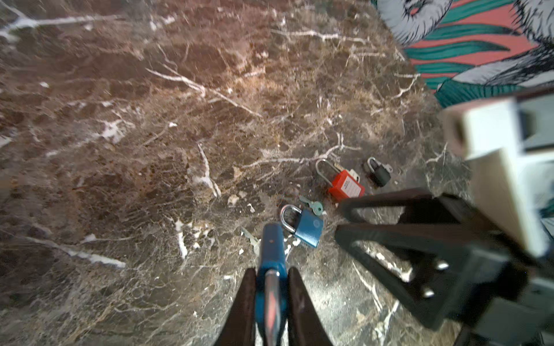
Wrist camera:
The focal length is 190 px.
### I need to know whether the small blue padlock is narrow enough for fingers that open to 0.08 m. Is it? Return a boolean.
true

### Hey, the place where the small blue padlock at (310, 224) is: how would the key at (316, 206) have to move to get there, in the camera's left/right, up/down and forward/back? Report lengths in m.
0.014 to the left, 0.018 down, 0.027 back

